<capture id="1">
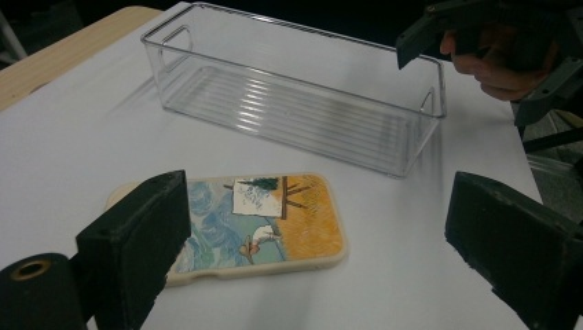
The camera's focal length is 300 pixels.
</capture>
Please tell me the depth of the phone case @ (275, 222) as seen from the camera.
Measured from the camera, the phone case @ (275, 222) is 22.1 cm away.
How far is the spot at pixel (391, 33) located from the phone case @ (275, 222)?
The distance from the spot at pixel (391, 33) to the phone case @ (275, 222) is 42.6 cm.
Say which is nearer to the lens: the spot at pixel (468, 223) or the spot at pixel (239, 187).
In the depth comparison of the spot at pixel (468, 223) and the spot at pixel (239, 187), the closer one is the spot at pixel (468, 223).
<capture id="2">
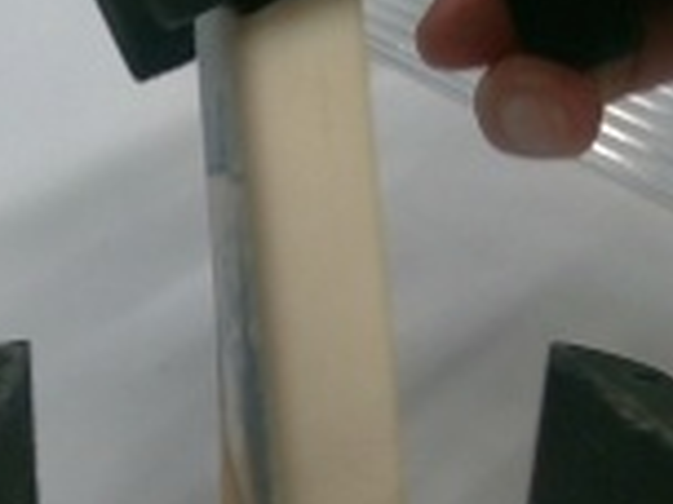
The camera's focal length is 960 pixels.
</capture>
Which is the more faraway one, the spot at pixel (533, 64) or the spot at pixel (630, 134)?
Of the pair the spot at pixel (533, 64) and the spot at pixel (630, 134), the one farther out is the spot at pixel (630, 134).
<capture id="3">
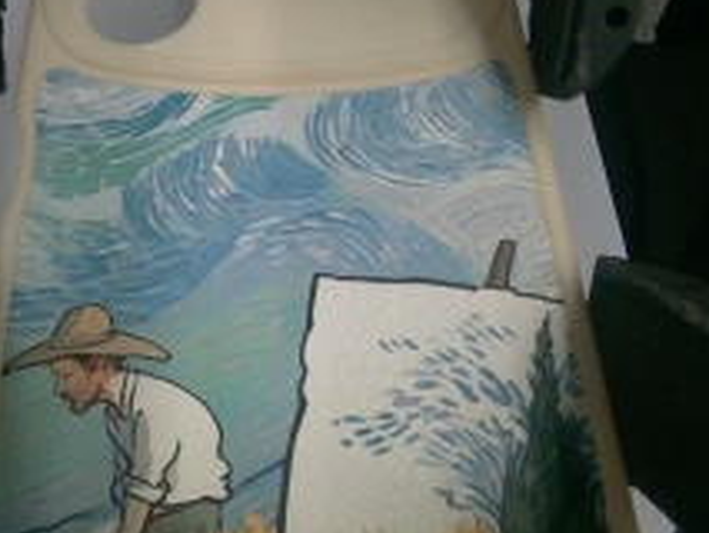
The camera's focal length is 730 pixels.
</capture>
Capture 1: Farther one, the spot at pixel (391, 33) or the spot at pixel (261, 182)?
Comparing the spot at pixel (261, 182) and the spot at pixel (391, 33), the more distant object is the spot at pixel (391, 33).
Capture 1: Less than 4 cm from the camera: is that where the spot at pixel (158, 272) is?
No
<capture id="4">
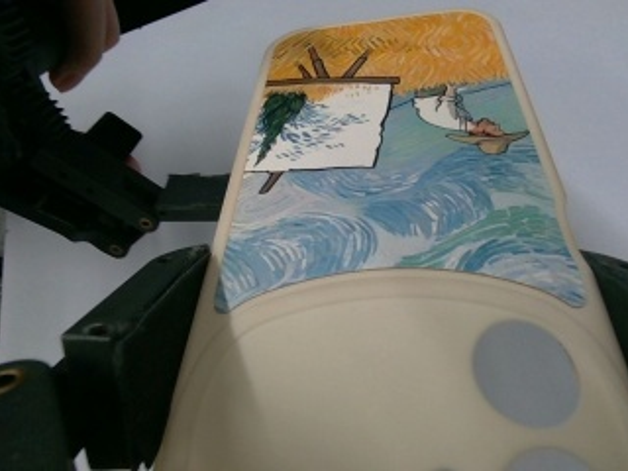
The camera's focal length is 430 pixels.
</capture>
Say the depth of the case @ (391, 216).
Seen from the camera, the case @ (391, 216) lies at a depth of 9.0 cm.
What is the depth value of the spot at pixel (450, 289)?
The distance from the camera to the spot at pixel (450, 289) comes out to 7.8 cm.
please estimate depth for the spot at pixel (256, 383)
The distance from the camera to the spot at pixel (256, 383) is 7.6 cm.
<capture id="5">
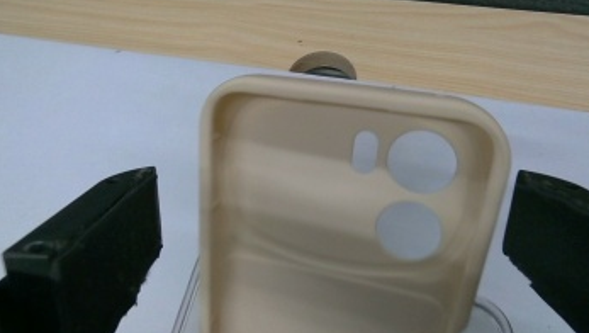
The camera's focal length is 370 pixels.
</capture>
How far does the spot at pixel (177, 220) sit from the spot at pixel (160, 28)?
distance from the spot at pixel (160, 28) to the spot at pixel (177, 220) is roughly 16.2 cm
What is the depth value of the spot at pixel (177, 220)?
The distance between the lens and the spot at pixel (177, 220) is 21.2 cm.
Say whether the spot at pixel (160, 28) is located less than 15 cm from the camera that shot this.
No
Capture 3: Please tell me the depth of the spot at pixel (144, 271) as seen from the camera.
Measured from the camera, the spot at pixel (144, 271) is 8.6 cm away.
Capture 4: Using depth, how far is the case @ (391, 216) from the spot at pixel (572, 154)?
From the case @ (391, 216) to the spot at pixel (572, 154) it is 18.3 cm.
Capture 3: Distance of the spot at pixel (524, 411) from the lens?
The camera is separated from the spot at pixel (524, 411) by 8.7 cm.
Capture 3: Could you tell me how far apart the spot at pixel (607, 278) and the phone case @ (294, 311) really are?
Going straight from the spot at pixel (607, 278) to the phone case @ (294, 311) covers 3.7 cm.
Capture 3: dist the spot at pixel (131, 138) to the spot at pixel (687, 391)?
The spot at pixel (687, 391) lies at a distance from the spot at pixel (131, 138) of about 7.1 cm.
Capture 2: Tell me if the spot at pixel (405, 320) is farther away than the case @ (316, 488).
Yes
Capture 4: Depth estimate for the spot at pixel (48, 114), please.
The estimated depth of the spot at pixel (48, 114) from the camera is 16.2 cm.
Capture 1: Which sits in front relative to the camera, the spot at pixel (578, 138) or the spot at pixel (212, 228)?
The spot at pixel (578, 138) and the spot at pixel (212, 228) differ in depth, and the closer of them is the spot at pixel (212, 228).
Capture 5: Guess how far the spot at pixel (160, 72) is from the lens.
The distance from the camera to the spot at pixel (160, 72) comes out to 25.4 cm.
